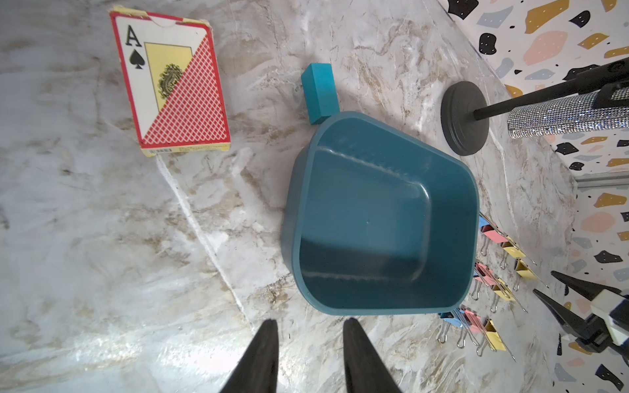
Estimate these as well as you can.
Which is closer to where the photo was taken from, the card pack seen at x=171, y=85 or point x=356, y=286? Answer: the card pack seen at x=171, y=85
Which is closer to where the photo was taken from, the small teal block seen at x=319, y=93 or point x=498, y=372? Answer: the small teal block seen at x=319, y=93
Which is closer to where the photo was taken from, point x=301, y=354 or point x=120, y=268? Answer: point x=120, y=268
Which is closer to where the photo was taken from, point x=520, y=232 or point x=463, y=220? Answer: point x=463, y=220
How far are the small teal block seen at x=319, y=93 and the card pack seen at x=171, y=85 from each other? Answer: ~5.1 inches
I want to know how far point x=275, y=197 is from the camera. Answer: ~9.0 inches
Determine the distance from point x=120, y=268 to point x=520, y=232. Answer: ~26.2 inches
